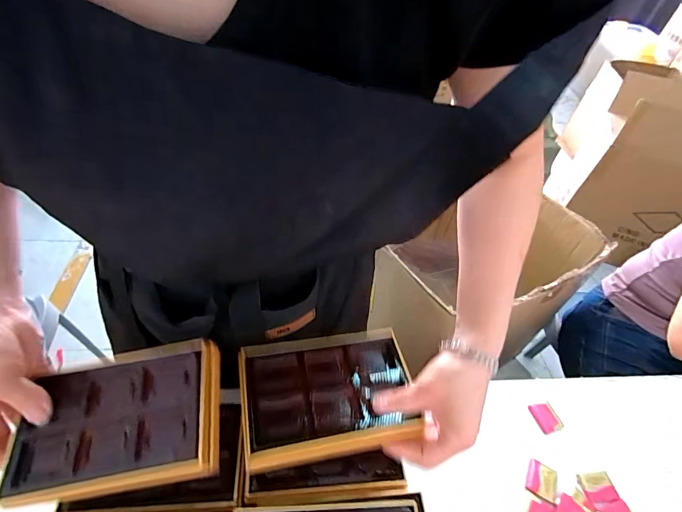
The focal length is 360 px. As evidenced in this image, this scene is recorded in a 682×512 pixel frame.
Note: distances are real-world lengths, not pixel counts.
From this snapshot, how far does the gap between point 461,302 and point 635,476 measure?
1.184 feet

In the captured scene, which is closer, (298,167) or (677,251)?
(298,167)

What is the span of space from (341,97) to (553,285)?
0.686 m

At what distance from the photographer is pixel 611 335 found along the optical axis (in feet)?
2.589

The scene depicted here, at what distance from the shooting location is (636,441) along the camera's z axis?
0.495 m

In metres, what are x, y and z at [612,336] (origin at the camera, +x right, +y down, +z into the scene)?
(0.586, 0.175, 0.788)

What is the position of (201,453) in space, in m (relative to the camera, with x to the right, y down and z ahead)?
(-0.109, 0.155, 0.276)

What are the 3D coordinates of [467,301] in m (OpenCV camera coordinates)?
(0.122, 0.044, 0.349)

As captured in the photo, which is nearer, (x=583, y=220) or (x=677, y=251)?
(x=677, y=251)

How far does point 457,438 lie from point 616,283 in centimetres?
74.4

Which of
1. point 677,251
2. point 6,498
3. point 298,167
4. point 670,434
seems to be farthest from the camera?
point 677,251

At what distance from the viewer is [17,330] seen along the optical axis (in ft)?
0.989

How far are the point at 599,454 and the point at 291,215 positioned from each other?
52.9 centimetres

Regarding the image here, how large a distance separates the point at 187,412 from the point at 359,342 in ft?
0.591

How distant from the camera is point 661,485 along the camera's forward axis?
0.457 meters

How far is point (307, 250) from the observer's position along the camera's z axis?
249mm

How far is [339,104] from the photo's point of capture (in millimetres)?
156

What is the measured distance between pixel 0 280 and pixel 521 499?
22.97 inches

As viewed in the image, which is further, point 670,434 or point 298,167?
point 670,434

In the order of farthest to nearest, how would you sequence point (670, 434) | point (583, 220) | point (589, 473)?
point (583, 220) > point (670, 434) > point (589, 473)

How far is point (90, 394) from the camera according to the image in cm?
31.2

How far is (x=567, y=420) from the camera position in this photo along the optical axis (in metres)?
0.498

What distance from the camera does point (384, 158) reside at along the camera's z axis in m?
0.188
